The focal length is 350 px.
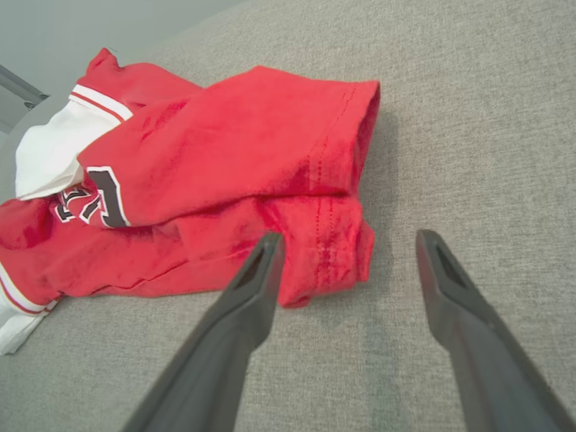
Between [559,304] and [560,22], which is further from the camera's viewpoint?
[560,22]

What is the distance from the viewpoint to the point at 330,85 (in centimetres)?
17.2

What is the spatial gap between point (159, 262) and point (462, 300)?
0.191 metres

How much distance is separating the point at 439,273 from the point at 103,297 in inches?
9.54

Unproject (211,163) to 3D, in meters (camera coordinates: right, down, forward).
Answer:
(-0.037, -0.025, 0.178)

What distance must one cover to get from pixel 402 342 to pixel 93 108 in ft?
1.118

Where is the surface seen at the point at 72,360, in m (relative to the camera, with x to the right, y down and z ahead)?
(-0.144, 0.097, 0.255)

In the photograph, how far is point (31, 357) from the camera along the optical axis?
0.283m

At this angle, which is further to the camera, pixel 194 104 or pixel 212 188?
pixel 194 104

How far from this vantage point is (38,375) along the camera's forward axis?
272 millimetres

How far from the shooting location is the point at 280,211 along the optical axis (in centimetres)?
14.9

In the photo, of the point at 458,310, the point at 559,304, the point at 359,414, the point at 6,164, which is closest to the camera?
the point at 458,310

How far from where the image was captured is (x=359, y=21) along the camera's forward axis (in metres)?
0.245

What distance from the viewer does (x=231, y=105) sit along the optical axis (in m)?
0.181

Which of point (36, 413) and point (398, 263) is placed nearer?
point (398, 263)

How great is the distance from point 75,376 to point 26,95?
3.396ft

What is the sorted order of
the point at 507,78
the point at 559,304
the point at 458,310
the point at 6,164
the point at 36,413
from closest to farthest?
the point at 458,310, the point at 559,304, the point at 507,78, the point at 36,413, the point at 6,164

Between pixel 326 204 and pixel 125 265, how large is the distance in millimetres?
158

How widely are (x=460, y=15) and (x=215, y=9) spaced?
2.072 ft

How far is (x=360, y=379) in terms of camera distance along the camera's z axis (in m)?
0.149

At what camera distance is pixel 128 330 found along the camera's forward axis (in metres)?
0.235

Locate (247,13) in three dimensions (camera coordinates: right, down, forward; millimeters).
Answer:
(-40, -200, 352)

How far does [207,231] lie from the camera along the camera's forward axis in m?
0.171
